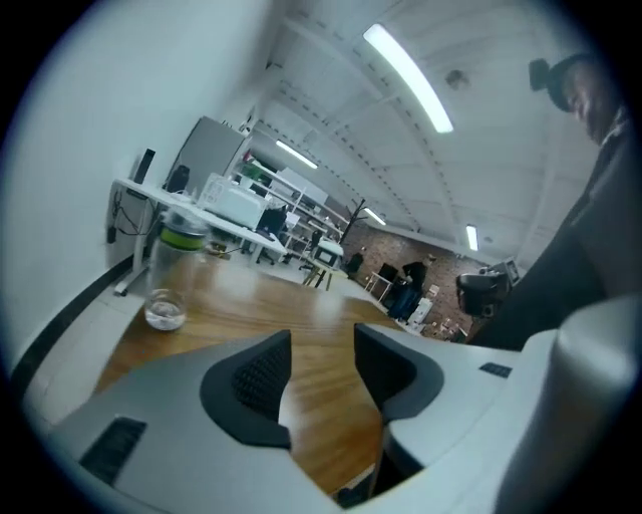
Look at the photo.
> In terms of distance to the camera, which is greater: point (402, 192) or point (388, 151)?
Looks like point (402, 192).
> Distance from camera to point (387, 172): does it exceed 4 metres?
No
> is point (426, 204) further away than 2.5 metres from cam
Yes
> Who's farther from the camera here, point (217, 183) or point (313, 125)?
Point (313, 125), I'd say.
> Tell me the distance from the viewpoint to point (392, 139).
It's about 1.93 metres away.
